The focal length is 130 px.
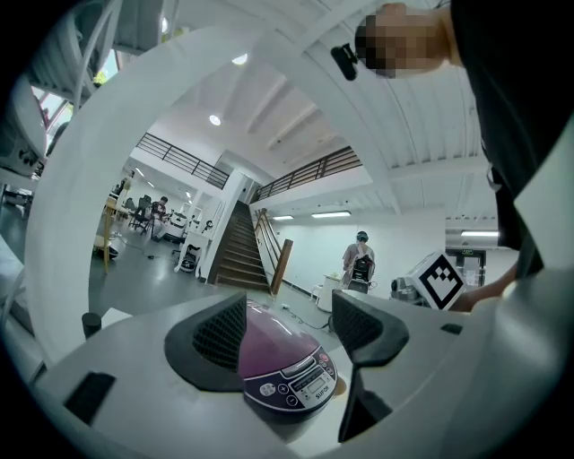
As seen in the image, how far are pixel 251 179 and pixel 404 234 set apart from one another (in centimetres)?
748.7

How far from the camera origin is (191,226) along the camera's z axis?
14.424 ft

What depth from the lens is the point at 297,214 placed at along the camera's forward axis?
511.5cm

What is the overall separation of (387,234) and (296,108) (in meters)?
5.519

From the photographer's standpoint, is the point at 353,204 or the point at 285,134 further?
the point at 285,134

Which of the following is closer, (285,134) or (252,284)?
(252,284)

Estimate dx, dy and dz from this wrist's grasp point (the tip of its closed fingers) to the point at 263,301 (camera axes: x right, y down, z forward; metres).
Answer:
(-0.483, 1.254, 2.062)

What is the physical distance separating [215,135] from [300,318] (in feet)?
25.426

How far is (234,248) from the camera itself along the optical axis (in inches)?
126.31

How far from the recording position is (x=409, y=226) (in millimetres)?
2261

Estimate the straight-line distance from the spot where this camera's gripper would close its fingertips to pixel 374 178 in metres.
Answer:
2.282

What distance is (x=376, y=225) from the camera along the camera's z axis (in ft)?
9.369

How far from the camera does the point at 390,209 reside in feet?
8.798

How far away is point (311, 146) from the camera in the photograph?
19.622 ft

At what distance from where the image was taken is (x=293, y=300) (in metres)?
2.711

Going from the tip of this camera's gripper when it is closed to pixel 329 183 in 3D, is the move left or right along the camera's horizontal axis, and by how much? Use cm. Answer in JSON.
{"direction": "right", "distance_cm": 82.7}

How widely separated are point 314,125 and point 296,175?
2.781 meters

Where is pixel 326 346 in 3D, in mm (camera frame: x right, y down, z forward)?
(426, 1390, 1241)

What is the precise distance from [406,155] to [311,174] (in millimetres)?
2515

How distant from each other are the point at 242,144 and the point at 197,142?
2.188m

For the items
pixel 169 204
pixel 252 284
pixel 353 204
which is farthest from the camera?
pixel 169 204

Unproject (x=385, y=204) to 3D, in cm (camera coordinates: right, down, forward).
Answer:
(214.5, -51.2, 267.1)

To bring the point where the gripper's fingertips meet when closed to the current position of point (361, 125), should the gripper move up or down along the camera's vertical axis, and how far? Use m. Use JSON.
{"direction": "up", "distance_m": 1.257}

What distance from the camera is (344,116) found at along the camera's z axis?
117.0 centimetres

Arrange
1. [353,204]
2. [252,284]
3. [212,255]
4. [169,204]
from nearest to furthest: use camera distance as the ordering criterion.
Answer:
[212,255]
[252,284]
[353,204]
[169,204]

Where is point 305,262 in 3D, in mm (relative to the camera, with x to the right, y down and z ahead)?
(469, 1086, 4109)

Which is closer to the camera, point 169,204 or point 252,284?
point 252,284
